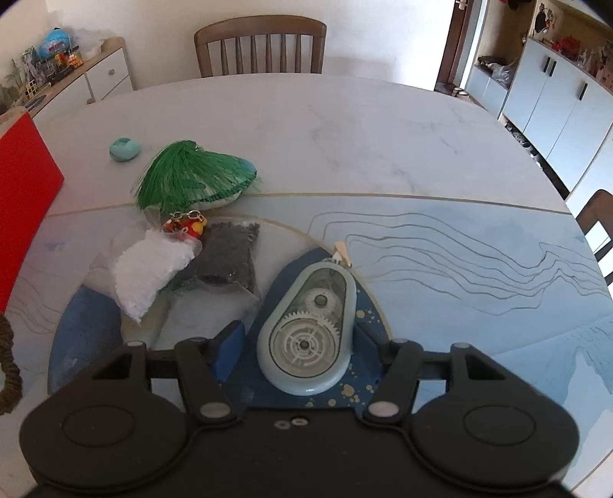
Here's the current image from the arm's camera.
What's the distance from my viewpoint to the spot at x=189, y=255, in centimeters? 15.8 cm, roughly.
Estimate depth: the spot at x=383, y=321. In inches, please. The camera is 6.9 in from the spot at x=383, y=321.
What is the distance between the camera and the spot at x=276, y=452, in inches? Close to 1.8 in.
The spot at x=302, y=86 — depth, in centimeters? Close to 36.4 cm.
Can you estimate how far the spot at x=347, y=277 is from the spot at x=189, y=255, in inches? Approximately 3.6 in.
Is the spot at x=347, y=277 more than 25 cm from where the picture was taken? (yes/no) no
